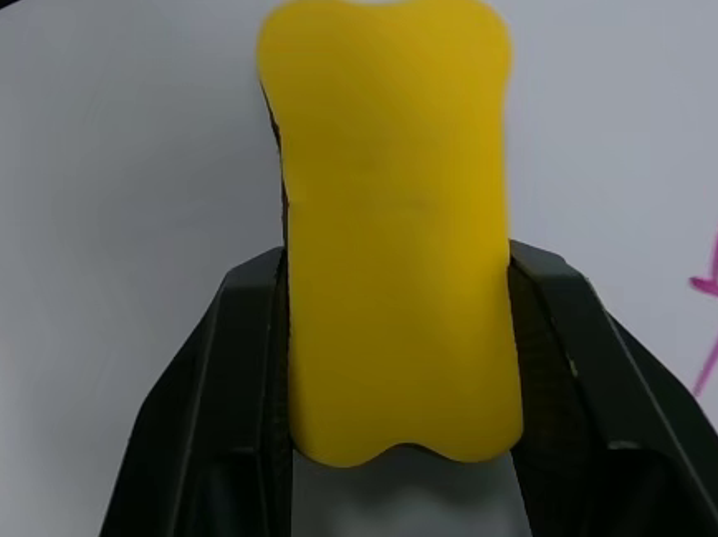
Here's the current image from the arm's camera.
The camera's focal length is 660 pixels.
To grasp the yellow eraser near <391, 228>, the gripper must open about 3.1cm.
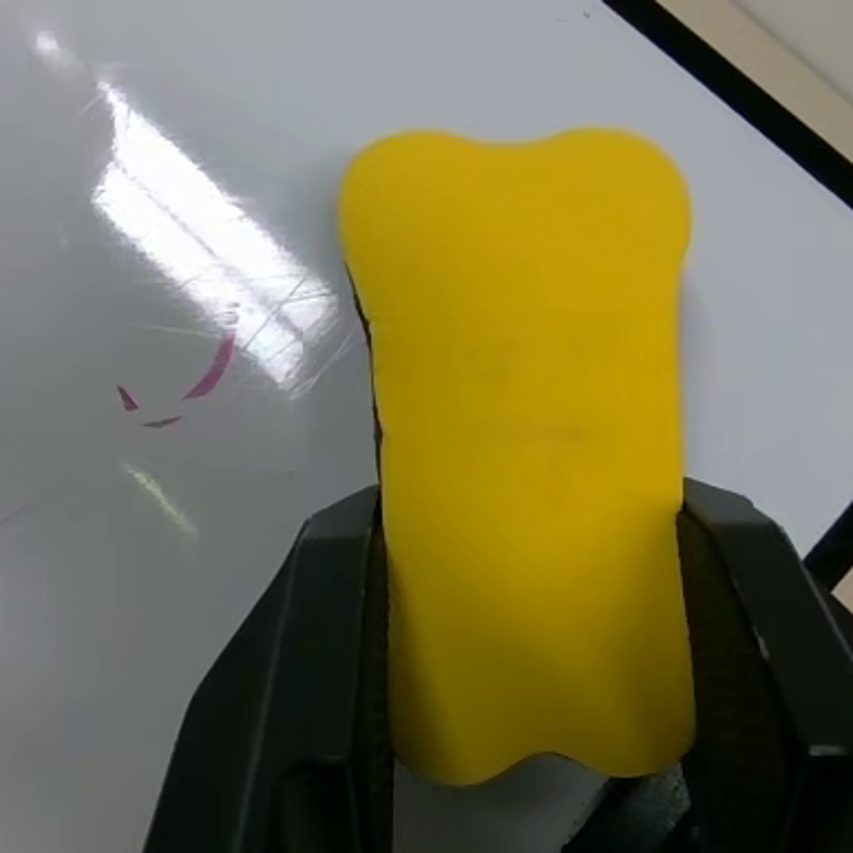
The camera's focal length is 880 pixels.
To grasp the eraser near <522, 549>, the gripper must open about 3.1cm.
